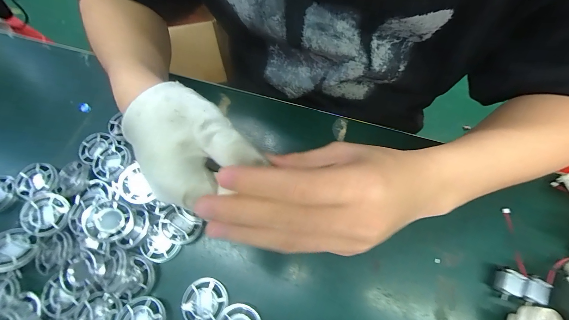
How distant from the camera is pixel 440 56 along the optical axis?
0.281 meters

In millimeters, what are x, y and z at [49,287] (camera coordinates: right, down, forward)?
(-218, 118, 225)

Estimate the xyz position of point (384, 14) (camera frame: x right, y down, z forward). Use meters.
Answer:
(0.098, -0.143, 0.238)

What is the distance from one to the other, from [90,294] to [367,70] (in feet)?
1.189

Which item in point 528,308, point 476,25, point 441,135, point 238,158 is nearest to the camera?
point 238,158

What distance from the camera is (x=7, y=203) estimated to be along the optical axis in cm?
26.2

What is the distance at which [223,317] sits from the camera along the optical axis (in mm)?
213

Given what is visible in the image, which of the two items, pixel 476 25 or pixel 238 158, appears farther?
pixel 476 25

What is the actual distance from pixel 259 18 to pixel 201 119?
0.151 metres

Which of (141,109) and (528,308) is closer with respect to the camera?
(141,109)

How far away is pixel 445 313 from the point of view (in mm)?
221

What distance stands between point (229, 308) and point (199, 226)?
0.080 metres

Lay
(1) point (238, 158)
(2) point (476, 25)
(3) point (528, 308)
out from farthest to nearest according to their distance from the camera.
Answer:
(2) point (476, 25) > (3) point (528, 308) > (1) point (238, 158)

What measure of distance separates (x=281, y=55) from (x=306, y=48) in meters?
0.069

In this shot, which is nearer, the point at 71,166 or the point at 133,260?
the point at 133,260

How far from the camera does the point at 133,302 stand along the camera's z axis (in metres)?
0.217

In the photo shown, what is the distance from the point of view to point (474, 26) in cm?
22.7

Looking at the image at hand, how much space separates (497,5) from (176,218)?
0.342 meters

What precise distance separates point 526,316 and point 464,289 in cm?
4.2

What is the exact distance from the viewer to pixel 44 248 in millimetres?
237

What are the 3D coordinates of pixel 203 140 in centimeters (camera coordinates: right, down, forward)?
(-5.3, -1.3, 15.9)

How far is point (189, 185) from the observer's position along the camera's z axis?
0.155 meters

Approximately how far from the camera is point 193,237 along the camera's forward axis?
9.32 inches
